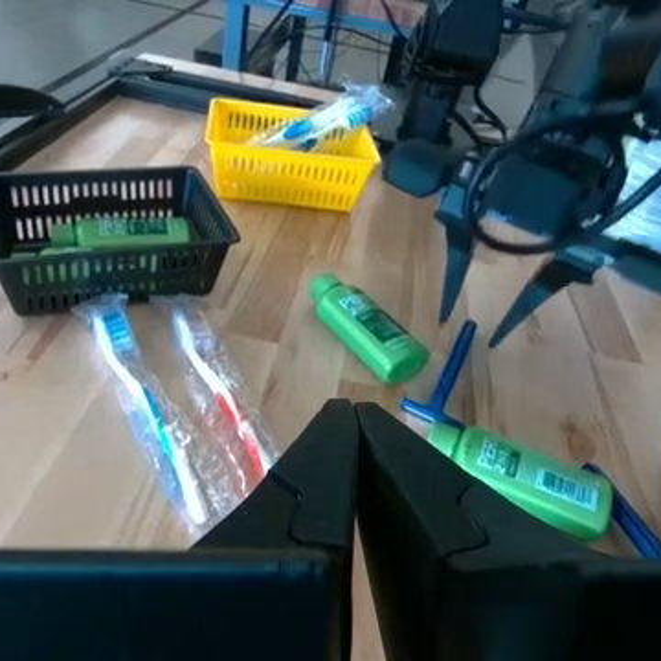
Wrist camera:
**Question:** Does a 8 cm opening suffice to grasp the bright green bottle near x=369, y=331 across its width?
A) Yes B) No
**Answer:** A)

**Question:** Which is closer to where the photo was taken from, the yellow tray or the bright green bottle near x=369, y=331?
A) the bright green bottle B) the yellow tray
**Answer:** A)

